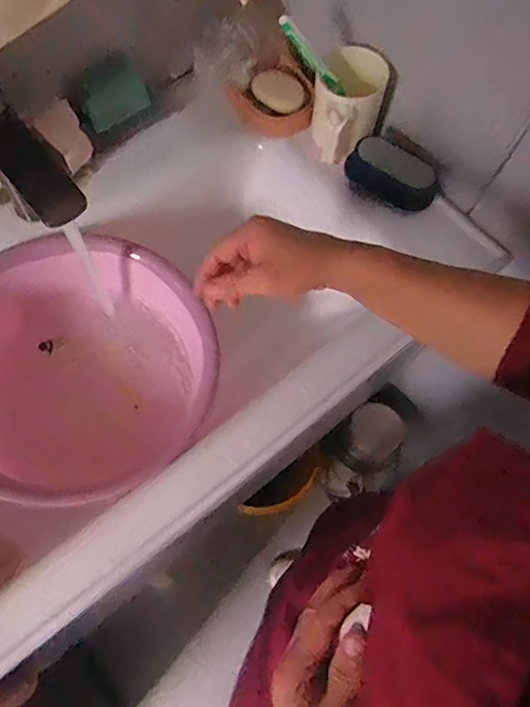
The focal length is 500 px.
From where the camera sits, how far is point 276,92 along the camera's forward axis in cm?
66.1

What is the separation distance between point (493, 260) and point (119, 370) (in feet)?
1.614

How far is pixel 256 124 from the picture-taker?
65.9 centimetres

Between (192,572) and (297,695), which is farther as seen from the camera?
(192,572)

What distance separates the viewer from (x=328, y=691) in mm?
323

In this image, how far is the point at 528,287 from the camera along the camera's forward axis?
40.8 centimetres

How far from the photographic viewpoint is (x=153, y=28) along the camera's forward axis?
0.606 meters

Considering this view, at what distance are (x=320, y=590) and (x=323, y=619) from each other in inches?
1.40

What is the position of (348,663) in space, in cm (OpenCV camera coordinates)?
(5.3, 19.9, 32.5)

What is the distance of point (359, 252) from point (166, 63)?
0.420 meters

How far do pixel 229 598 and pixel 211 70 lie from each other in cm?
117.9

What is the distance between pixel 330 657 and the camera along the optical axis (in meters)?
0.337

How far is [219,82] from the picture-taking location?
645 mm

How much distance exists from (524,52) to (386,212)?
0.209 m

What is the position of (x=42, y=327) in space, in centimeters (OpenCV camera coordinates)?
(-28.5, -3.4, 62.8)

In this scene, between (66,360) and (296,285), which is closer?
(296,285)

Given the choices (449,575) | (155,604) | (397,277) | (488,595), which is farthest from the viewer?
(155,604)

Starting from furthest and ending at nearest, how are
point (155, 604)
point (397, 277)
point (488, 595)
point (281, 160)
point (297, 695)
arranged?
point (155, 604) > point (281, 160) > point (397, 277) > point (297, 695) > point (488, 595)

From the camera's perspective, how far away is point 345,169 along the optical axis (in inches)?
24.12

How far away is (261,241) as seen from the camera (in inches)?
16.14

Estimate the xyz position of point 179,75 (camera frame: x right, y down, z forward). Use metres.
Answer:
(-0.112, -0.362, 0.645)

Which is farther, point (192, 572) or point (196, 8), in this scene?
point (192, 572)

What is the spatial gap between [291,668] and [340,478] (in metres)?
0.914
